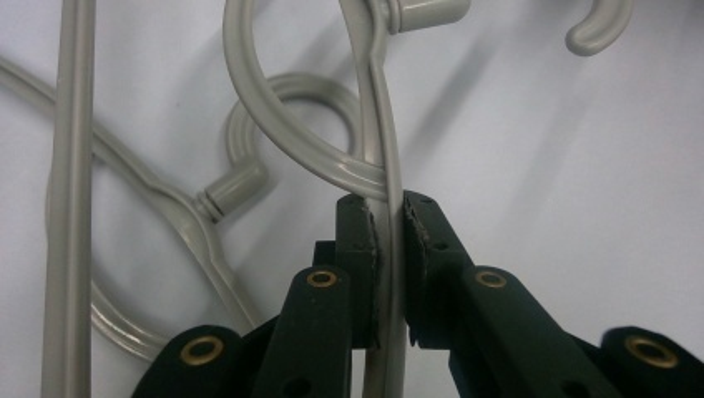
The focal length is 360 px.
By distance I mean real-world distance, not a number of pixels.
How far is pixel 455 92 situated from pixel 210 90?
0.393 feet

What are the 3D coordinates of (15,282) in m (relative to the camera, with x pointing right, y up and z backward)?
(-0.126, -0.031, -0.134)

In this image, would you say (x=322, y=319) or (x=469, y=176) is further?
(x=469, y=176)

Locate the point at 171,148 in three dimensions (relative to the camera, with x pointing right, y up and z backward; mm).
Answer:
(-79, 22, -157)

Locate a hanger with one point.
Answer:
[382, 125]

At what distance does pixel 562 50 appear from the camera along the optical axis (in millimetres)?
198

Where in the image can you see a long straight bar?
(70, 199)

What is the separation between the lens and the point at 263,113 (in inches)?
3.56

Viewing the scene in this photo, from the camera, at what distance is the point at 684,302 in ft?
0.522

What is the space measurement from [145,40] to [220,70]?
0.130 ft

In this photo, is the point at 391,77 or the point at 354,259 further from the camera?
the point at 391,77

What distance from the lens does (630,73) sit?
19.7 centimetres

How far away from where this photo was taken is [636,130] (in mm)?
186

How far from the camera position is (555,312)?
0.152 m

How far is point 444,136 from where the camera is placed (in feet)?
0.568

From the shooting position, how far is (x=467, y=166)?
169 millimetres

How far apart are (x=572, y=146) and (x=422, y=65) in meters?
0.085

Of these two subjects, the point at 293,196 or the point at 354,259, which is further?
the point at 293,196

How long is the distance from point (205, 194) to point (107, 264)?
0.046 m
